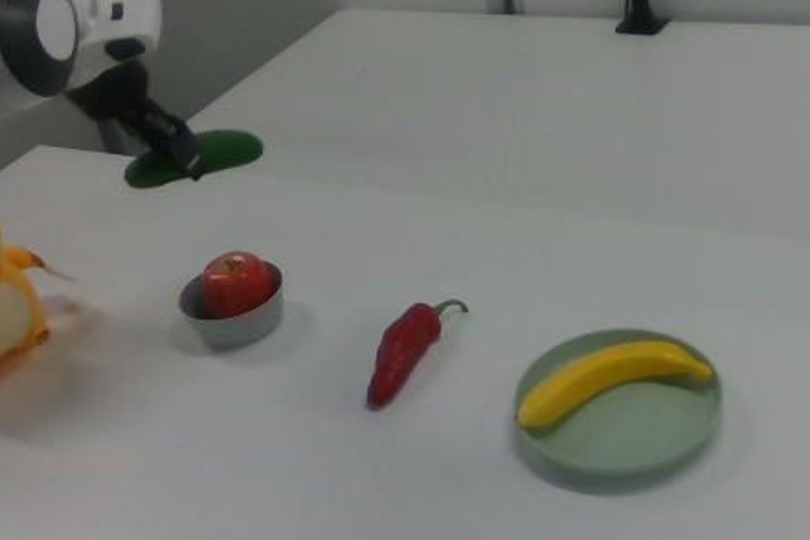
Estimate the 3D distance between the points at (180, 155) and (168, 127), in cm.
3.8
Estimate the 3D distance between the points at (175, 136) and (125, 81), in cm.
6.9
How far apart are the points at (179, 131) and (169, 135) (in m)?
0.010
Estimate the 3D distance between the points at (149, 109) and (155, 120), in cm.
1.2
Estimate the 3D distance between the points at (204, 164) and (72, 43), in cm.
26.2
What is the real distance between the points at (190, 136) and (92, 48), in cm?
14.1
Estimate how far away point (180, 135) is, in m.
1.082
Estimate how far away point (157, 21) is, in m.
1.006
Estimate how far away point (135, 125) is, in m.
1.091
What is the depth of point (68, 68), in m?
0.909
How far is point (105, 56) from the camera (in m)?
0.996
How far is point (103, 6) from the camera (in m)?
1.003
